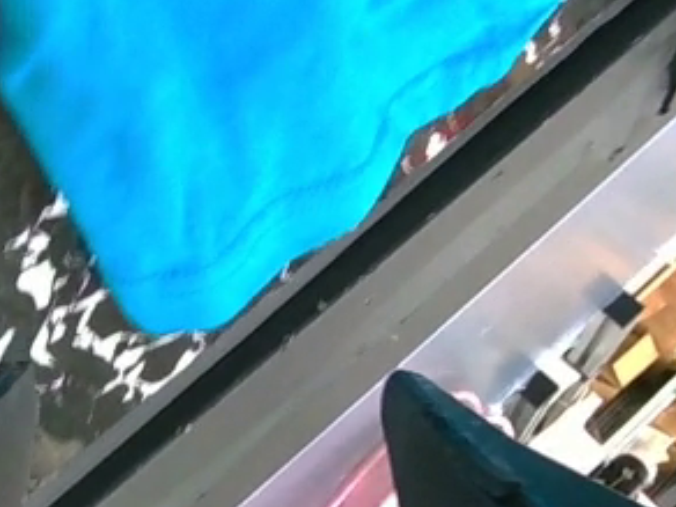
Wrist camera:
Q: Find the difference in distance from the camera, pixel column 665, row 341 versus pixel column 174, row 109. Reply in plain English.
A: Roughly 365.7 centimeters farther from the camera.
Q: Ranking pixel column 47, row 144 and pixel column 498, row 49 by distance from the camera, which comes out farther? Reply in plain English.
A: The farther one is pixel column 498, row 49.
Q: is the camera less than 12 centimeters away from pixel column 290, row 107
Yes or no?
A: no
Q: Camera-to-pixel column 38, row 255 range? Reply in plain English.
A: The camera is 17.2 centimeters from pixel column 38, row 255.
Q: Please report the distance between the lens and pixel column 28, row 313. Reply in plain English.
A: 18.4 centimeters, roughly.
